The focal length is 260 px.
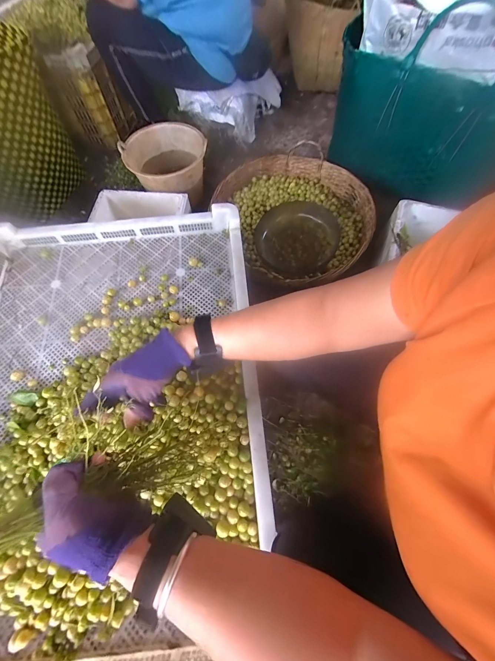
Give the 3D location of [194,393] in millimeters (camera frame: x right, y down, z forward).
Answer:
(-94, 113, 466)

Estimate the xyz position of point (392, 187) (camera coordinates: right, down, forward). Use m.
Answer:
(0.557, -0.550, 1.005)

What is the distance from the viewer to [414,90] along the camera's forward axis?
2.262 feet

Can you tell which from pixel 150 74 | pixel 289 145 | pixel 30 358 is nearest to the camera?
pixel 30 358

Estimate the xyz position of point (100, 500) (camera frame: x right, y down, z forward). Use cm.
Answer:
(-15.1, 17.5, 26.9)

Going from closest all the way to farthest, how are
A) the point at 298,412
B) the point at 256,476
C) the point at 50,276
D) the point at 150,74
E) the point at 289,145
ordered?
the point at 256,476 < the point at 50,276 < the point at 298,412 < the point at 150,74 < the point at 289,145

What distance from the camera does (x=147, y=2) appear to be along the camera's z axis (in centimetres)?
94.8

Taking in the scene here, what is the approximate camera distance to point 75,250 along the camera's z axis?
64.4 centimetres

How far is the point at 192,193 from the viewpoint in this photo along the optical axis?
1023 millimetres

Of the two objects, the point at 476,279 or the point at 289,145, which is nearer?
the point at 476,279

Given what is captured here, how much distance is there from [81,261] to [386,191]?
111.5 cm

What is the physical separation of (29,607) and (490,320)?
2.144 ft

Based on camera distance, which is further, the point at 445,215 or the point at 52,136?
the point at 52,136

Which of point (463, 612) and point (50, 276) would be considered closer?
point (463, 612)

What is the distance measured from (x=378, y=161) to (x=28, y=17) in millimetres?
1647

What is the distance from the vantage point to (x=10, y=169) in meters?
0.940

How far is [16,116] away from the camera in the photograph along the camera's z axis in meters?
0.893

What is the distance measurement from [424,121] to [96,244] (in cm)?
97.1

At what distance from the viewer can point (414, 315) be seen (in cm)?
24.4

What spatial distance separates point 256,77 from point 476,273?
59.42 inches

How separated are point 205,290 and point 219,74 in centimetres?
124.7

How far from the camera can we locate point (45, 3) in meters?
1.219

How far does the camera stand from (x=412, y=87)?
0.681 meters
